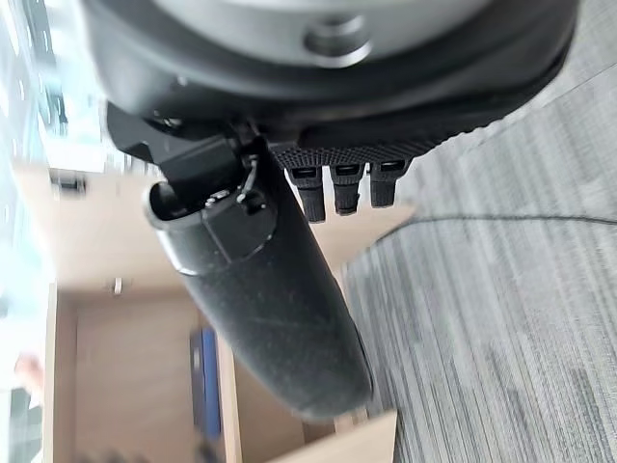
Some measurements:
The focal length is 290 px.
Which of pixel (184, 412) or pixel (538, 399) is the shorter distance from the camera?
Looks like pixel (538, 399).
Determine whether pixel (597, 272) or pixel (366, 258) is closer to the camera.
Should be pixel (597, 272).
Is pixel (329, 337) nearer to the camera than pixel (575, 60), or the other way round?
I'd say pixel (329, 337).
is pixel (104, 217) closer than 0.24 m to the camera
No
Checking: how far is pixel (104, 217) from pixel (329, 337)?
Somewhere around 0.494 m.
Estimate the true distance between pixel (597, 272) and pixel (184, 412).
Around 1.119 m, point to point.
